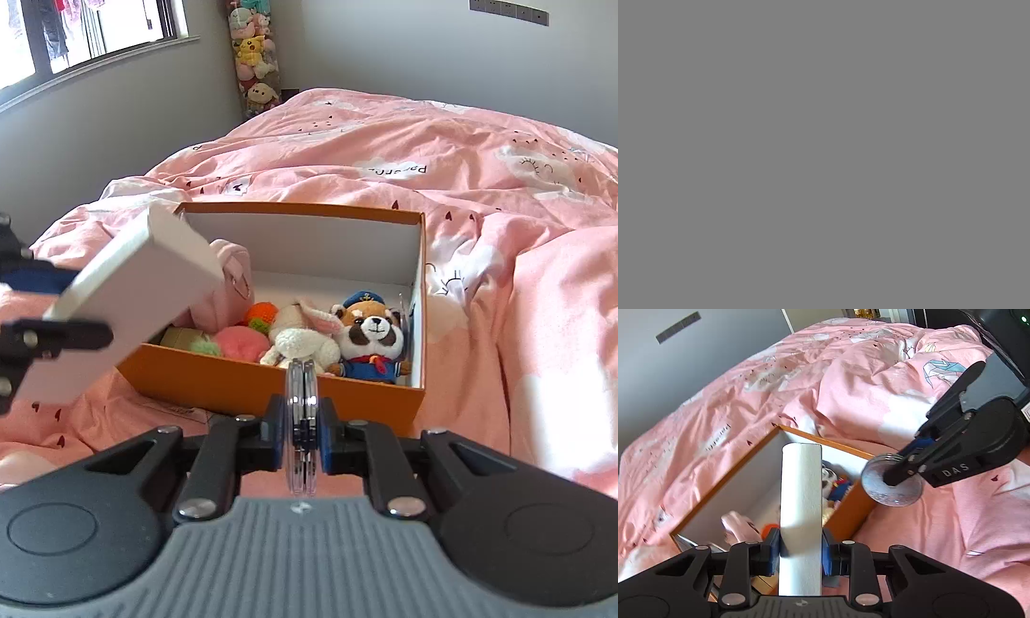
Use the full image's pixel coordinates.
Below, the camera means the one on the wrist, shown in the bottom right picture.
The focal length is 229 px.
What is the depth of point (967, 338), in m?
0.46
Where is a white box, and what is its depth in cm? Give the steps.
Location: (801, 516)
Opposite edges: (780, 519), (821, 520)
Apparent size = √((821 − 780)² + (520 − 519)²) = 41 px
True size ≈ 2.6 cm
Distance from the camera = focal length × true size / apparent size = 229 × 2.6 / 41 = 14.5 cm
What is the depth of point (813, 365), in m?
0.87
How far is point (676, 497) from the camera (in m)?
0.56
